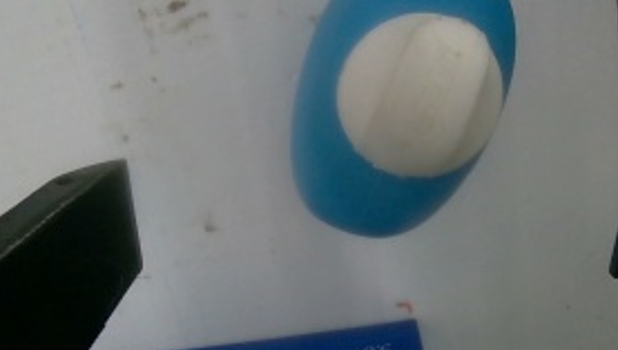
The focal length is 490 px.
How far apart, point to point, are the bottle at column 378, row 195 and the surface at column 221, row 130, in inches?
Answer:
7.5 in
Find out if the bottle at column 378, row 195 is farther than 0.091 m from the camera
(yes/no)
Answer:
Yes
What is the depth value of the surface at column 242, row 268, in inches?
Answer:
12.5 in
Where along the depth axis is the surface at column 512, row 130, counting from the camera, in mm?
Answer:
278 mm
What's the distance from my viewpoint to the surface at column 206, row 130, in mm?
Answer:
294 mm
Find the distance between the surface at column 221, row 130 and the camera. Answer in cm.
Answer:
29.3 cm
